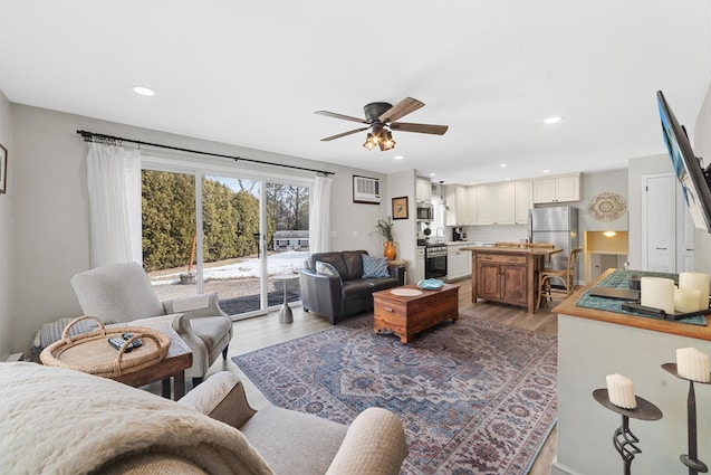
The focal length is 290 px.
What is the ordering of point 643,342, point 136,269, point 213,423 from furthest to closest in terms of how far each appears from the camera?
1. point 136,269
2. point 643,342
3. point 213,423

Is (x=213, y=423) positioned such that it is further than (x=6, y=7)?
No

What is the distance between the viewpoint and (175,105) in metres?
2.67

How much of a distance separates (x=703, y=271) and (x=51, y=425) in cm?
418

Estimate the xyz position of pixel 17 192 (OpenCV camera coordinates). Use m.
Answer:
(-2.97, -0.39, 2.58)

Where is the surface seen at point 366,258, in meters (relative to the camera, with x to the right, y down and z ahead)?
(0.18, 0.35, 4.80)

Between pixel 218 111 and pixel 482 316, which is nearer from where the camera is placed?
pixel 218 111

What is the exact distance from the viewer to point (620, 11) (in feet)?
5.07

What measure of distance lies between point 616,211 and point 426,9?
6.33 meters

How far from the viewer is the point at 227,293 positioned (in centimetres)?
415

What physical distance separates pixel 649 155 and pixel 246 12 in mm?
5824

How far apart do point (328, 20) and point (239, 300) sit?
3785mm

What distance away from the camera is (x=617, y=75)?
7.17 feet

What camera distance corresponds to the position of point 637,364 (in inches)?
48.8

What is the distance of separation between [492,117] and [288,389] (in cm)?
315

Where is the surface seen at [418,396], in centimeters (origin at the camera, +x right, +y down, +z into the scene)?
(46, 116, 215)

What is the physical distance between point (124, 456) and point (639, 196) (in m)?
6.26

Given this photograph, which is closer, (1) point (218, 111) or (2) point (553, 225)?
(1) point (218, 111)

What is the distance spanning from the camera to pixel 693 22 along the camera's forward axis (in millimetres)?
1631

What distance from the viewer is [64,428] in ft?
1.04

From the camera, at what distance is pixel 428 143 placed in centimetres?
388

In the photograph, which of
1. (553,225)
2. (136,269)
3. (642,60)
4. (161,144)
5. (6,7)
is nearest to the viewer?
(6,7)

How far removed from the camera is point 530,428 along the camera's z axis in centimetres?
180
